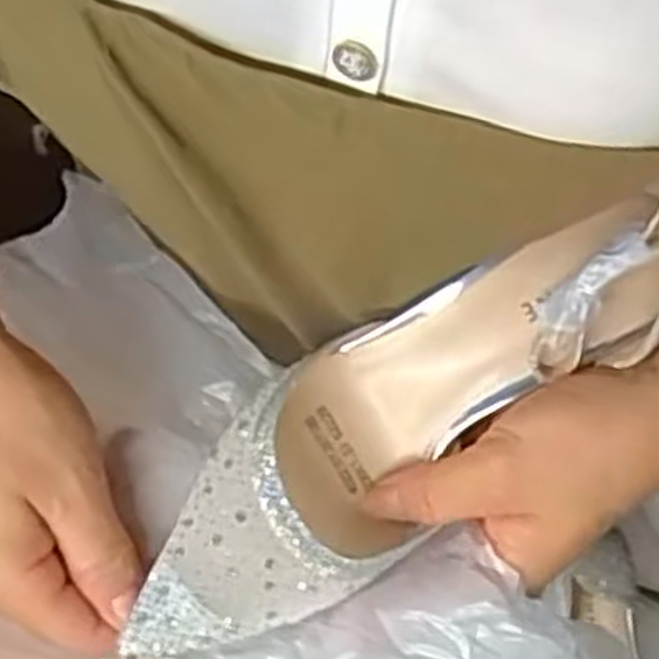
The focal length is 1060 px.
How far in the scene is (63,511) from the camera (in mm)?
337

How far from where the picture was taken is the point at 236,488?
1.139 feet

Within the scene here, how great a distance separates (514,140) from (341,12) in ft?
0.19

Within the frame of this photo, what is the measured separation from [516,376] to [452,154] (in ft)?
0.36

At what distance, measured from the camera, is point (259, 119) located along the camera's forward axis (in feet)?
0.98

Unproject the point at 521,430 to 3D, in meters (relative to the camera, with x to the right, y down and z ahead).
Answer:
(0.063, 0.033, 0.341)

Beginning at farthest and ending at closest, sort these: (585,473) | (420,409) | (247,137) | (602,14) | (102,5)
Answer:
1. (420,409)
2. (585,473)
3. (247,137)
4. (102,5)
5. (602,14)

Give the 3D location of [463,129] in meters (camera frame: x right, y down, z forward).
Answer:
(0.035, -0.053, 0.281)

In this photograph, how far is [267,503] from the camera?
13.39 inches

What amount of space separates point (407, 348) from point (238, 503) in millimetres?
86

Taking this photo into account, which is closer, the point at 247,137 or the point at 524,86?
the point at 524,86

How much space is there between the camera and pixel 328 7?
26.0 cm

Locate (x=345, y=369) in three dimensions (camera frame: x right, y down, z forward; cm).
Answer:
(0.6, 1.5, 38.5)

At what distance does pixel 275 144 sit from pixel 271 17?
0.05 meters

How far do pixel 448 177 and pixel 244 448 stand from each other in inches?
4.56

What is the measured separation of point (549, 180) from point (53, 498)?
7.13 inches

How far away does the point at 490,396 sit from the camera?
377 millimetres

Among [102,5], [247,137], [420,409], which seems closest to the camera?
[102,5]

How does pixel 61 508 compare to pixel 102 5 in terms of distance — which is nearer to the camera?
pixel 102 5

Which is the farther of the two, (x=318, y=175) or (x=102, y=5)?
(x=318, y=175)

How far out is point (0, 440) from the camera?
0.34 metres

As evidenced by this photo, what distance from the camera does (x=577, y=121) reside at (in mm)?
273

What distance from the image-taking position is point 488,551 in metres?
0.34
